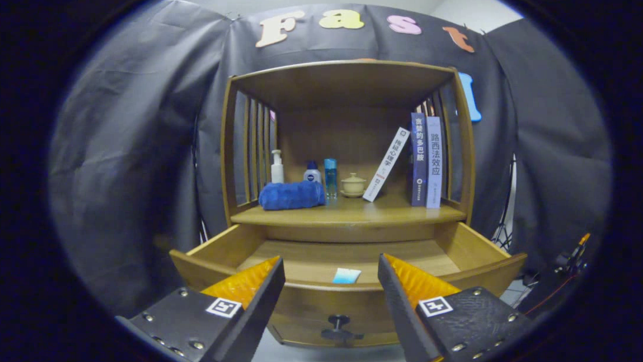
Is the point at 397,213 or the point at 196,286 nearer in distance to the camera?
the point at 196,286

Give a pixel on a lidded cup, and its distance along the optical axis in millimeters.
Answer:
(353, 184), 602 millimeters

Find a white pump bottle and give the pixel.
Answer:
(277, 168)

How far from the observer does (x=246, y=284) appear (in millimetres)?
96

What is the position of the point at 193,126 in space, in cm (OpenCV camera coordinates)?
(-55.4, -27.1, 66.8)

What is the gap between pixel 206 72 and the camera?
630 mm

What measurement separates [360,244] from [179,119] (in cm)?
83.4

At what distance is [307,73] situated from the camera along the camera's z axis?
1.289ft

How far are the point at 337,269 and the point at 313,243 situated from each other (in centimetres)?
15.3

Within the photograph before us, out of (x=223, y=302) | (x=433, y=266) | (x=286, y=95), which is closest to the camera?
(x=223, y=302)

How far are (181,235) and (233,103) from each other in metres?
0.613

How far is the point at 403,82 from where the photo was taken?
0.417m

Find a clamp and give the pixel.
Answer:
(572, 257)

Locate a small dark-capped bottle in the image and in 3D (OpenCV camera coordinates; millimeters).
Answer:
[313,173], at (-29, -28, 662)

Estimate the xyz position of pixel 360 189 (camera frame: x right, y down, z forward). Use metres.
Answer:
(0.125, 0.032, 0.606)

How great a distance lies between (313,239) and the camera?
51.0 centimetres

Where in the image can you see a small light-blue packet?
[346,275]

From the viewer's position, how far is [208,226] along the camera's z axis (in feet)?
2.340

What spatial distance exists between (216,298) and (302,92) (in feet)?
1.874

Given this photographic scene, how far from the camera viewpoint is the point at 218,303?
0.064 metres

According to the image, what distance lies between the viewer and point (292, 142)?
0.721m

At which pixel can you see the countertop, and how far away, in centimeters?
(360, 211), 44.3 centimeters

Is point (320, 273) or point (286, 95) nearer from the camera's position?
point (320, 273)
